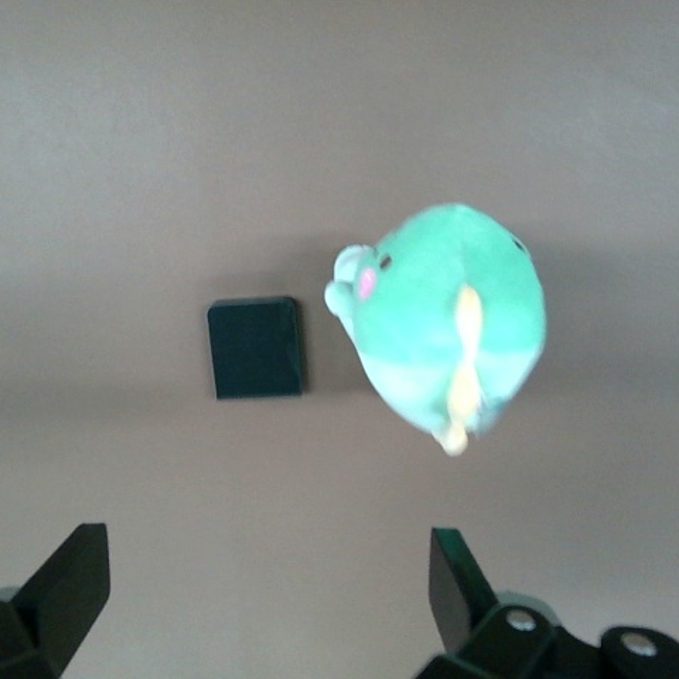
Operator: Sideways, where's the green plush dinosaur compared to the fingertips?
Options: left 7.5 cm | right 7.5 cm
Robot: right 7.5 cm
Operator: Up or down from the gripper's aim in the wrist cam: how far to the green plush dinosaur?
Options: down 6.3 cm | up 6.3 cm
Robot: up 6.3 cm
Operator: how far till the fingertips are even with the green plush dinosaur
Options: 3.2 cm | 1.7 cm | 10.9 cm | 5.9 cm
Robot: 10.9 cm
